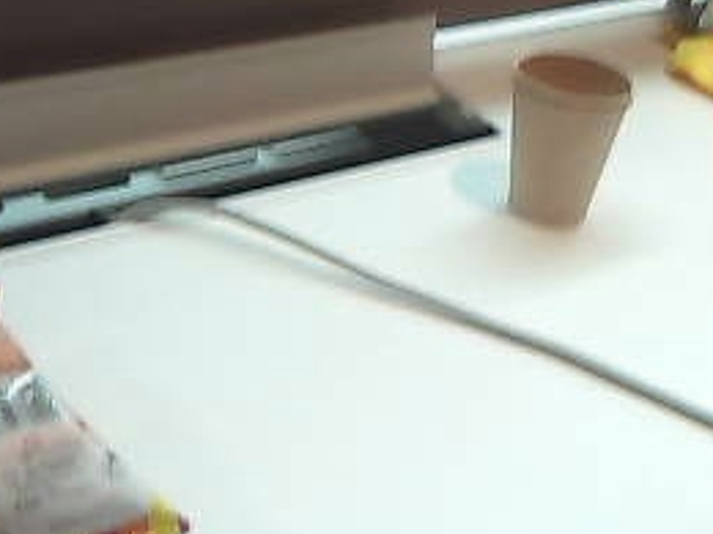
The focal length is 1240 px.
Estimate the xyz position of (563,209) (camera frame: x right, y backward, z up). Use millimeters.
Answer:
(135, -801, 37)

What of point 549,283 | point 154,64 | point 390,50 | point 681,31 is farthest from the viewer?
point 681,31

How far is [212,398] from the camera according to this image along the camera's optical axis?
0.640 meters

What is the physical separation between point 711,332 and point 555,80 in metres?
0.192

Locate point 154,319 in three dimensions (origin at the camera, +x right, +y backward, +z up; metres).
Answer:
(-0.110, -0.691, -0.028)

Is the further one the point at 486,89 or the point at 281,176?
the point at 486,89

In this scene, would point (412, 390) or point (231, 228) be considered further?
point (231, 228)

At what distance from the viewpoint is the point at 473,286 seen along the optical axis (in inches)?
29.27

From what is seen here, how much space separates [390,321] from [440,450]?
4.18 inches

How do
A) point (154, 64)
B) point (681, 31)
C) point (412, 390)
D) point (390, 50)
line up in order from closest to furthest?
point (412, 390)
point (154, 64)
point (390, 50)
point (681, 31)

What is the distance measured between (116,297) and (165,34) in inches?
9.15

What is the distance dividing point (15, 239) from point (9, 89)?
103 millimetres

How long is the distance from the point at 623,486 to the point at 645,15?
0.623 meters

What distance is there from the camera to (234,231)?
0.769m

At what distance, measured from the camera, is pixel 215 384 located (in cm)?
64.9

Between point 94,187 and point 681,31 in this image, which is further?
point 681,31

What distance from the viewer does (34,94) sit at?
0.793 m

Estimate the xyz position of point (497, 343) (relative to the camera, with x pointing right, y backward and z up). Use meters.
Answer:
(0.080, -0.699, -0.043)

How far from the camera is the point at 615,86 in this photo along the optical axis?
774mm

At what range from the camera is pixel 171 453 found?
0.606m

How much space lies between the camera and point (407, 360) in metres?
0.680

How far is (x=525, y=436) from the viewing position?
636mm

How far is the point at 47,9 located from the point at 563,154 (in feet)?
1.113
